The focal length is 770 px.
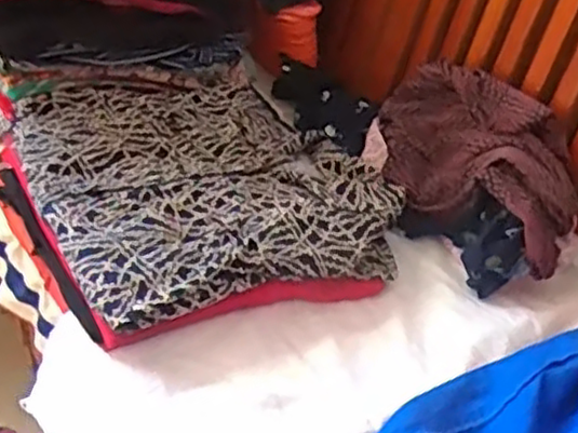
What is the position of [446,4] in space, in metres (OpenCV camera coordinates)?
(0.192, -0.258, 0.937)

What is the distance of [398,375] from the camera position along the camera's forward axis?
650 millimetres

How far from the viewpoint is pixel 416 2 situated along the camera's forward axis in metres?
0.982

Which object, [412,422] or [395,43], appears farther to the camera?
[395,43]

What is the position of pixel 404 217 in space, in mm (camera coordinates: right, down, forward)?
(120, 1, 797)

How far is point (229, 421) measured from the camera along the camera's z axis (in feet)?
1.971

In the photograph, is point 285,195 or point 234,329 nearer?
point 234,329

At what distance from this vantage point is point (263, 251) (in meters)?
0.678

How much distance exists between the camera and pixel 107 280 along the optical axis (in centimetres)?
63.4

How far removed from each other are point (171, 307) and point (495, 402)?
0.272 m

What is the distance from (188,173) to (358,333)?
0.233 metres

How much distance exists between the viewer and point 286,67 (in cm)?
101.9

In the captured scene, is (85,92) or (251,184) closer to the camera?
(251,184)

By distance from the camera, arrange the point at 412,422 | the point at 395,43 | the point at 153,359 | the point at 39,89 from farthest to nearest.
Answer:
the point at 395,43 → the point at 39,89 → the point at 153,359 → the point at 412,422

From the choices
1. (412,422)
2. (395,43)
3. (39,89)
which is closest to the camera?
(412,422)

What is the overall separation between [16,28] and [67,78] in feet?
0.238

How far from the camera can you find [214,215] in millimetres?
724

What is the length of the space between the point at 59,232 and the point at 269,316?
0.196 m

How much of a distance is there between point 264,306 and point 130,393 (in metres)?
0.139

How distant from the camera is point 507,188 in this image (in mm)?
735

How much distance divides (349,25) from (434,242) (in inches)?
15.44

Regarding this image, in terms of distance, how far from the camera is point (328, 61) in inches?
42.57

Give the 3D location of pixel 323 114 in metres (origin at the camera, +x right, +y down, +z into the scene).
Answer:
(0.043, -0.127, 0.968)
